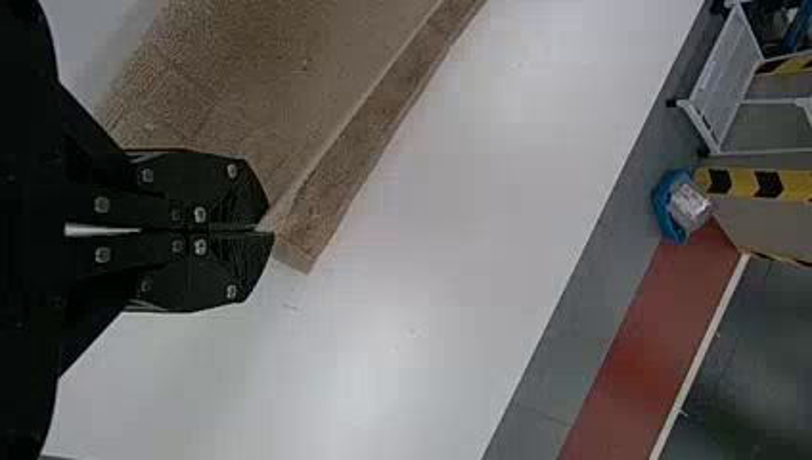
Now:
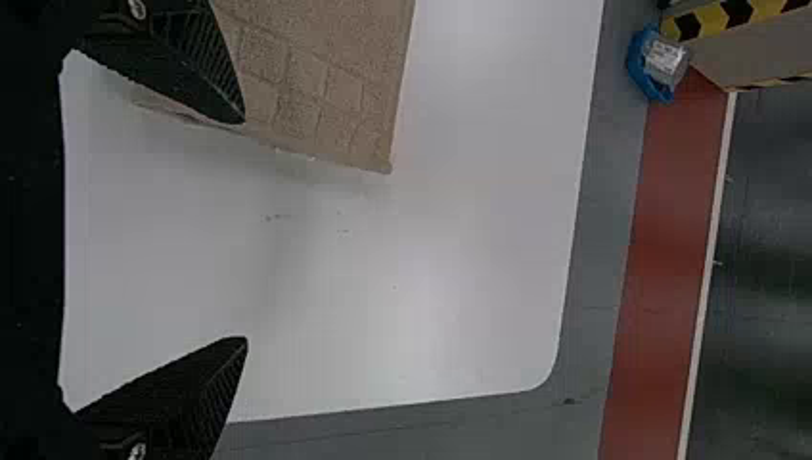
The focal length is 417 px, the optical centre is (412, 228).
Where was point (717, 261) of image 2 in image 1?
[683, 412]
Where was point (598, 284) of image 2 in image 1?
[558, 395]
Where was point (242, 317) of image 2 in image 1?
[157, 362]
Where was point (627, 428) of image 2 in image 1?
out of view
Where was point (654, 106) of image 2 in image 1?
[666, 243]
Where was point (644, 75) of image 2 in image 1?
[665, 211]
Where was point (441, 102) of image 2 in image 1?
[432, 213]
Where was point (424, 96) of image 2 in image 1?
[416, 203]
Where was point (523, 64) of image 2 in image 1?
[526, 198]
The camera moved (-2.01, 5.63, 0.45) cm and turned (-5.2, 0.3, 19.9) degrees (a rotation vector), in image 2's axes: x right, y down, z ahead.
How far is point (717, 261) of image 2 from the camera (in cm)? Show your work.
Match in image 1: (683, 412)
Lens distortion: small
Without the rotation = (683, 412) rotated by (5.2, -0.3, -19.9) degrees = (712, 270)
Parallax in y = 270 - 261 = 9 px, too small to triangulate
Depth ≈ 255.2 cm
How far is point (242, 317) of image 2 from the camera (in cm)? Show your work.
Match in image 1: (157, 362)
Lens distortion: small
Without the rotation = (157, 362) rotated by (5.2, -0.3, -19.9) degrees = (215, 398)
Parallax in y = 398 - 317 = 81 px
Pixels from centre = 398 - 228 = 170 px
Depth = (focal length · move down - pixels from centre · move ahead) / parallax = (417 · 5.63 - 170 · 0.45) / 81 = (2347.71 - 76.5) / 81 = 2271.21 / 81 = 28.0 cm
